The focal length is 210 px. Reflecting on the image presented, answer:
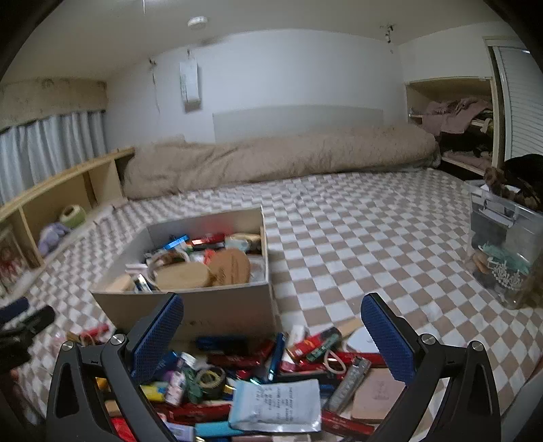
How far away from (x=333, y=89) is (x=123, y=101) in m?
1.479

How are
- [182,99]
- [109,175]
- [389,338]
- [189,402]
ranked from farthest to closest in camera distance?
1. [182,99]
2. [109,175]
3. [189,402]
4. [389,338]

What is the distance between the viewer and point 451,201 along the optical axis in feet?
2.033

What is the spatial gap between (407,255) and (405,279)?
0.290ft

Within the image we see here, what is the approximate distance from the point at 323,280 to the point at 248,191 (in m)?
0.647

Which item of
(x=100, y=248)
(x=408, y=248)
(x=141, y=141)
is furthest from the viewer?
(x=141, y=141)

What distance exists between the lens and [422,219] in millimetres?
539

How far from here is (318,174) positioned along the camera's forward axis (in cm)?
102.4

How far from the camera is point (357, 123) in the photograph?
1.203 meters

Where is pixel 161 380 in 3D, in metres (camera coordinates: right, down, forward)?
(-0.157, 0.204, 0.208)

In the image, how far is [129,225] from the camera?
2.371ft

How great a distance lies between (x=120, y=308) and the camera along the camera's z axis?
25.2 cm

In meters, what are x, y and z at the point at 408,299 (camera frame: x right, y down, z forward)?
(0.243, 0.117, 0.307)

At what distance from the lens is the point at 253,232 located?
0.491m

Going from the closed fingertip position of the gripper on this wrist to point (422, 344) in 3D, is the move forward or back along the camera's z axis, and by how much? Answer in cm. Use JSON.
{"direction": "back", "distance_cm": 7.1}

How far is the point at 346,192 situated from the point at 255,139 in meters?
0.637

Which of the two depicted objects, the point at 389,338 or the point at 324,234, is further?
the point at 324,234

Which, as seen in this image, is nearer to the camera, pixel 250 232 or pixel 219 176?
pixel 250 232

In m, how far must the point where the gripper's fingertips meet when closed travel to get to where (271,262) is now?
0.339

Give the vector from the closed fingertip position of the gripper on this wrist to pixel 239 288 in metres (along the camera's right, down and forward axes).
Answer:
(-0.042, 0.029, 0.113)

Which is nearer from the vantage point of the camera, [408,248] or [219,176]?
[408,248]

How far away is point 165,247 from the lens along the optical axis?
1.451 ft

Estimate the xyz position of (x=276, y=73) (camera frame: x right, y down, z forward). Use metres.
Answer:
(0.017, -1.004, 1.033)

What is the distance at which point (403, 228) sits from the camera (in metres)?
0.515

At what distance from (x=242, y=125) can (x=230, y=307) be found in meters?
1.220

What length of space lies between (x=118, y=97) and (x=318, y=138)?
144.3 centimetres

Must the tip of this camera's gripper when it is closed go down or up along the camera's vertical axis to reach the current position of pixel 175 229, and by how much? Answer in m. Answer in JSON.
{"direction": "up", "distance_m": 0.047}
